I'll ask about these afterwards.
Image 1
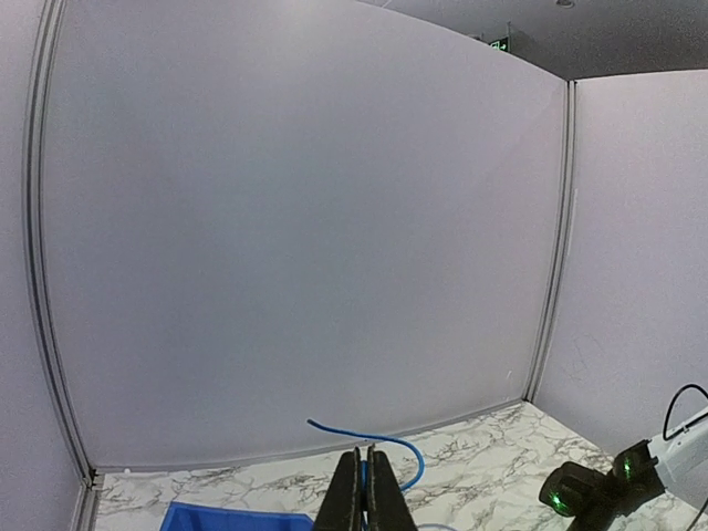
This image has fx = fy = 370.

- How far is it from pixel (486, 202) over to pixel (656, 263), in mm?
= 444
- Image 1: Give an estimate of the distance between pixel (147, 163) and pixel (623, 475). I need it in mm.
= 851
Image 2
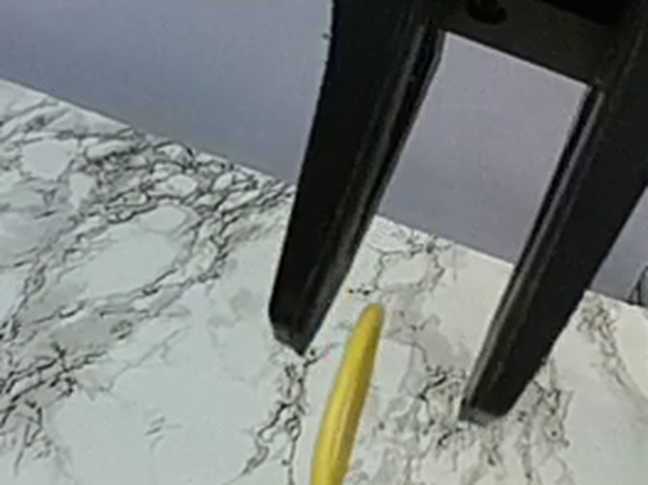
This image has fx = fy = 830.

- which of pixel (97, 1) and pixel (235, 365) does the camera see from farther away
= pixel (97, 1)
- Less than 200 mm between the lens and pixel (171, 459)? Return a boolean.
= False
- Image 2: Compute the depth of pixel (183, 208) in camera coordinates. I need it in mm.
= 554
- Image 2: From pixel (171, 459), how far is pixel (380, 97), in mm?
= 319
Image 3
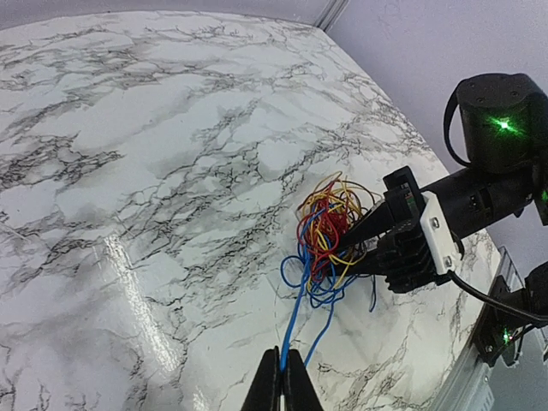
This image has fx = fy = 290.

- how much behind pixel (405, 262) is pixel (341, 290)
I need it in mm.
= 121
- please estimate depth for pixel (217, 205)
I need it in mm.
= 260
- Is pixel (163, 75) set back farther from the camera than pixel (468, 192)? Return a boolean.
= True
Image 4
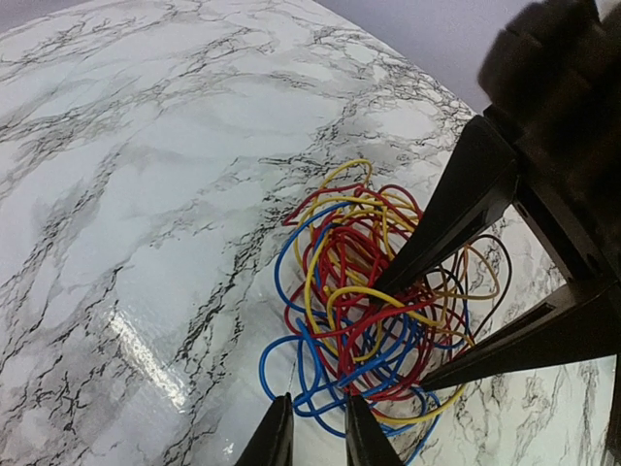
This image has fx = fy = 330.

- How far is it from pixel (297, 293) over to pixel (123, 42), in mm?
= 270
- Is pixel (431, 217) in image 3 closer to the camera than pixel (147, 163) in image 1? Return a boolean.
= True
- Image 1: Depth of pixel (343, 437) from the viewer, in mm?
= 798
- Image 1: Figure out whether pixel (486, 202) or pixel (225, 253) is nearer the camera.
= pixel (225, 253)
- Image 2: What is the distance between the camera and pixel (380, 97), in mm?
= 106
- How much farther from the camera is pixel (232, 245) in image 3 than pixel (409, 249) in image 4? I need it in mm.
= 135
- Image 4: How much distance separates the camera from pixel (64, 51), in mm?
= 196
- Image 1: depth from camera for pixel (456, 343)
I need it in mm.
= 868
